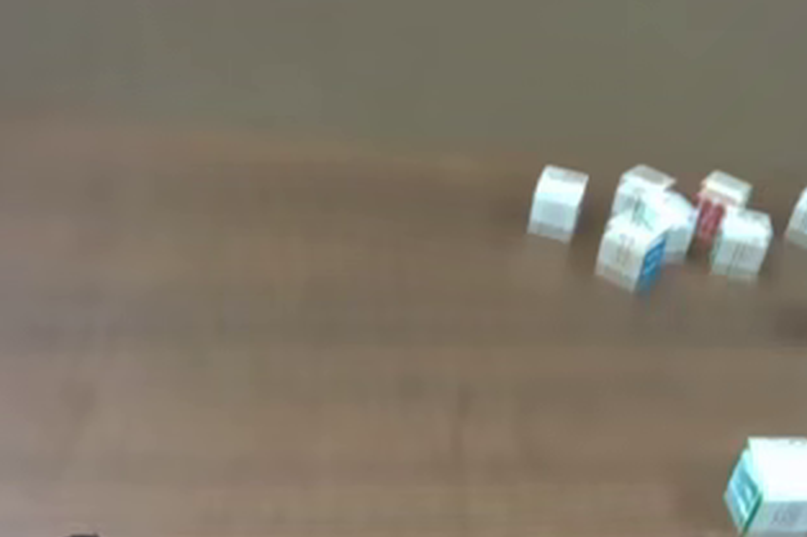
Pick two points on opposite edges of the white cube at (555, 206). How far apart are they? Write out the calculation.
Actual size ≈ 4.4 cm
Endpoints: (549, 234), (565, 169)
Size in the image = √((565 − 549)² + (234 − 169)²) = 67 px
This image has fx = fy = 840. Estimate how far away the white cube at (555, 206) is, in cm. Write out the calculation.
Depth = focal length × actual size ÷ size in the image = 840 × 4.4 ÷ 67 = 55.2 cm
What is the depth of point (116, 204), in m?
0.507
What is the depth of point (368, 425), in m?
0.383
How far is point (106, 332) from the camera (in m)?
0.407
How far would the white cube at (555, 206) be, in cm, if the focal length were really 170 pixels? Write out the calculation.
Depth = focal length × actual size ÷ size in the image = 170 × 4.4 ÷ 67 = 11.2 cm
